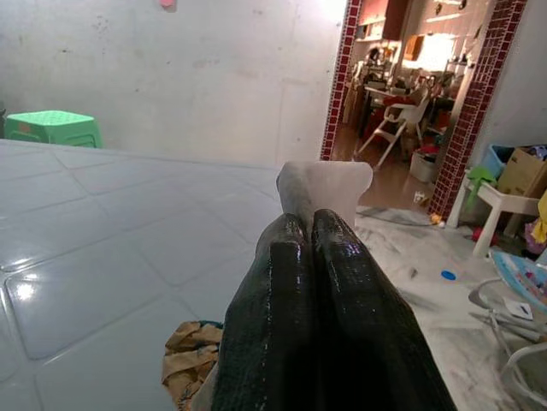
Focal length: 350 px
Does the small white scrap at (325, 180) or point (137, 318) sit farther from the camera? Use a full sentence.
Answer: Comparing how far the small white scrap at (325, 180) and point (137, 318) are from the camera, the farther is point (137, 318).
What depth does the camera see point (91, 377) at? Use a full sentence.
Answer: Relative to the camera, point (91, 377) sits at a depth of 219 mm.
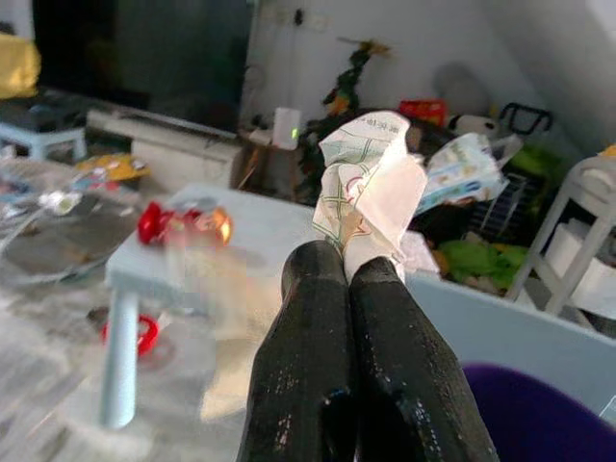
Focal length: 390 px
Does point (599, 275) or the crumpled white printed paper at (372, 182) sit farther from the camera? Use a full sentence.
Answer: Comparing how far point (599, 275) and the crumpled white printed paper at (372, 182) are from the camera, the farther is point (599, 275).
What depth does the camera see point (43, 440) at? Use a full sentence.
Answer: Relative to the camera, point (43, 440) sits at a depth of 885 mm.
